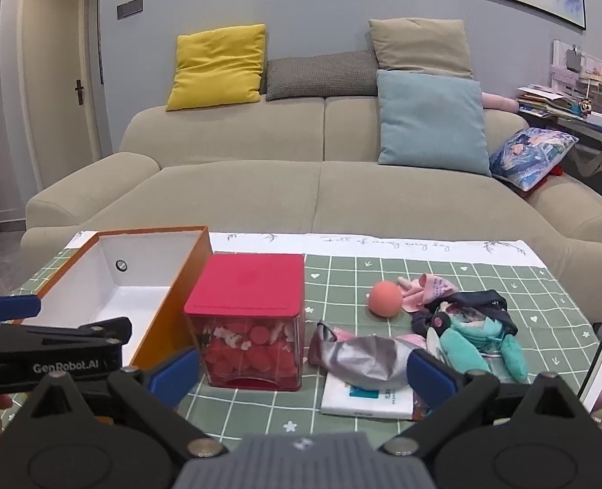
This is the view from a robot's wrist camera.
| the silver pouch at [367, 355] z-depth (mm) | 360 |
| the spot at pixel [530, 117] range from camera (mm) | 1227 |
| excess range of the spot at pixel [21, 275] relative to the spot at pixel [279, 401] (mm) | 1057 |
